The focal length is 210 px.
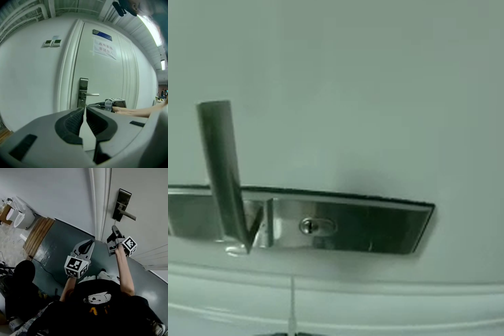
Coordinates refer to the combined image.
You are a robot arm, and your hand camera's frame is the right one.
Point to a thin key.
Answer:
(292,317)

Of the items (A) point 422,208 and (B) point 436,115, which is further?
(A) point 422,208

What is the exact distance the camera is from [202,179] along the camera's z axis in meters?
0.19

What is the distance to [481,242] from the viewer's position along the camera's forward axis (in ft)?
0.83

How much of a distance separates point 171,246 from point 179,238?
2.7 centimetres

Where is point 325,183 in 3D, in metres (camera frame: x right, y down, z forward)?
(-0.010, 0.015, 0.209)

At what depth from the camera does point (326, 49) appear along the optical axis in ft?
0.56

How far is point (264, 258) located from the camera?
0.23 m

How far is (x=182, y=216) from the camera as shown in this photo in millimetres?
194

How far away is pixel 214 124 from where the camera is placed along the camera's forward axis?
12.0 centimetres

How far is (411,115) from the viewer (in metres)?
0.20

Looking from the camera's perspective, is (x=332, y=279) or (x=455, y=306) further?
(x=455, y=306)

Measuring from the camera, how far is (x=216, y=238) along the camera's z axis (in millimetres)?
205

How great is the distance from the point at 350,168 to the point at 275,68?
0.364 ft

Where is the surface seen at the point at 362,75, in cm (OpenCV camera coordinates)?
(2.3, -7.8, 18.1)

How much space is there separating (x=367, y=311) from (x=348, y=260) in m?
0.11

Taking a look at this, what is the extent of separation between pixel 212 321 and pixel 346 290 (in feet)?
0.92

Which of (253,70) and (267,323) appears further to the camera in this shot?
(267,323)

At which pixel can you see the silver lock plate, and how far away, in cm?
[292,221], 20.7 cm
